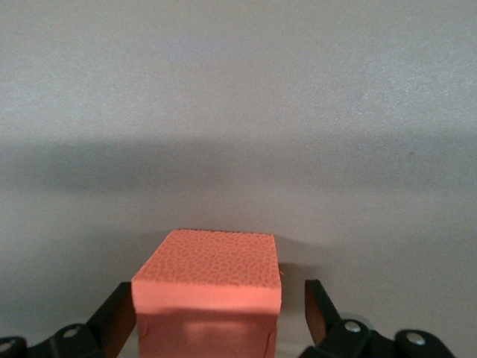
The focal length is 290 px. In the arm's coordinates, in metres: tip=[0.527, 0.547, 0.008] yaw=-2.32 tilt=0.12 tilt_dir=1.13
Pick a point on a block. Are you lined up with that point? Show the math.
Block: at (207, 289)
Spot straight below the gripper: (221, 285)
Error right in the image ≈ 0.003 m
Error up in the image ≈ 0.025 m
Image right, in the arm's axes = (cos(yaw), sin(yaw)) = (cos(-2.32), sin(-2.32)) = (-0.681, -0.732)
Image up, in the arm's axes = (-sin(yaw), cos(yaw)) = (0.732, -0.681)
Move = error right * image right + error up * image up = 0.003 * (-0.681, -0.732) + 0.025 * (0.732, -0.681) = (0.016, -0.019) m
Target = tip + move = (0.527, 0.547) + (0.016, -0.019) = (0.543, 0.528) m
Length of the move = sqrt(0.016^2 + (-0.019)^2) = 0.025 m
Lined up (within 0.02 m)? 0.025 >= 0.02, so no
